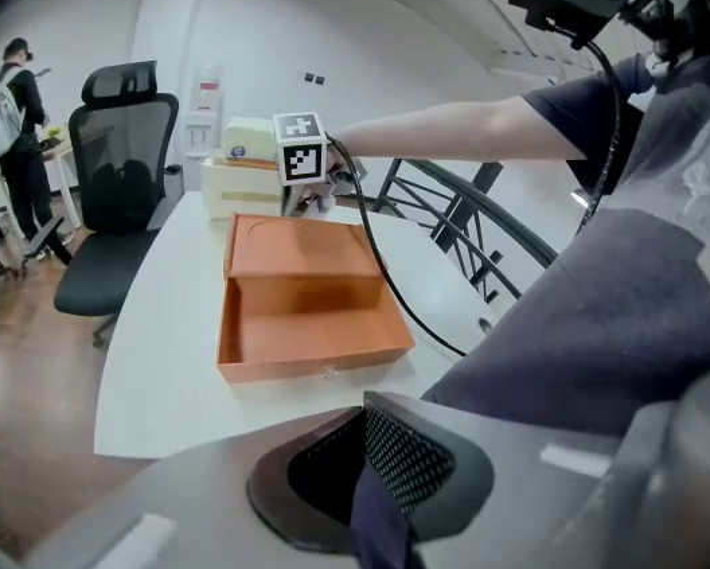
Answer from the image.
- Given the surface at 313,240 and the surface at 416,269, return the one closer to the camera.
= surface at 313,240
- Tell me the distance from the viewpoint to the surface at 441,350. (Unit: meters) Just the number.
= 0.402
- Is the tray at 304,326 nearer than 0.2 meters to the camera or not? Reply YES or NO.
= NO
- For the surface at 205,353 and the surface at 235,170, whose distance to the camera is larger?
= surface at 235,170
